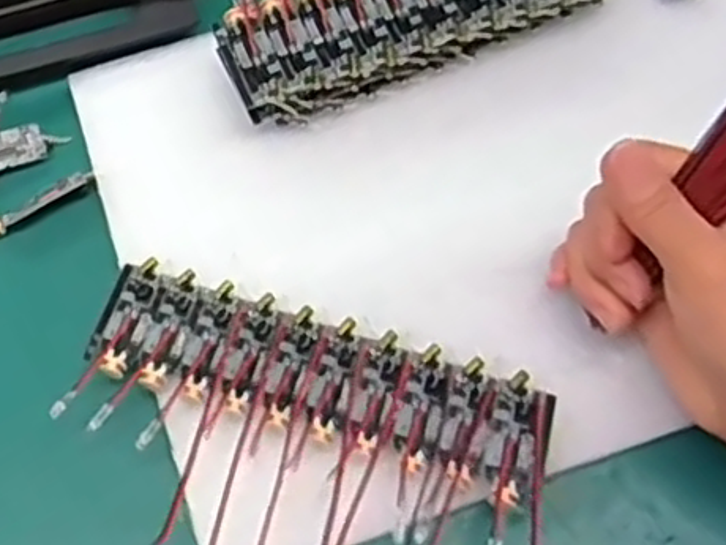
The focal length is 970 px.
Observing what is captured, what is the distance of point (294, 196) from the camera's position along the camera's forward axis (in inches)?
15.35

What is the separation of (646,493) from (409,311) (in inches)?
3.93

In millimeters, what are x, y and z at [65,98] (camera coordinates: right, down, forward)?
(-129, -75, 404)

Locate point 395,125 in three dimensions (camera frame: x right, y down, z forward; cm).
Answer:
(1.3, -6.2, 40.5)

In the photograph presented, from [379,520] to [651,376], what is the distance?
0.110 meters

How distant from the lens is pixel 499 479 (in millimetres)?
348

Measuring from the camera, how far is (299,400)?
35.5 centimetres

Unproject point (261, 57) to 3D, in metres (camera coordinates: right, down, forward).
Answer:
(-0.042, -0.088, 0.387)

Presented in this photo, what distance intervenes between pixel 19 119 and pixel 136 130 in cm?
5.3

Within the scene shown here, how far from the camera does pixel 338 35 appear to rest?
39.4 cm

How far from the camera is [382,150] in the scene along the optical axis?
1.315 ft

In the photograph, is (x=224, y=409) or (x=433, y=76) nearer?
(x=224, y=409)

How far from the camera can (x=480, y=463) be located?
35.3 cm

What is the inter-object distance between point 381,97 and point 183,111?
3.33 inches

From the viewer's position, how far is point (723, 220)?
32.4 centimetres

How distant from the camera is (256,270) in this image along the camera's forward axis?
373 mm

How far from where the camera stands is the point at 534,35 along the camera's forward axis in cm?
42.5

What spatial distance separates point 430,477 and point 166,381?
0.319ft

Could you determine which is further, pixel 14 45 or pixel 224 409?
pixel 14 45
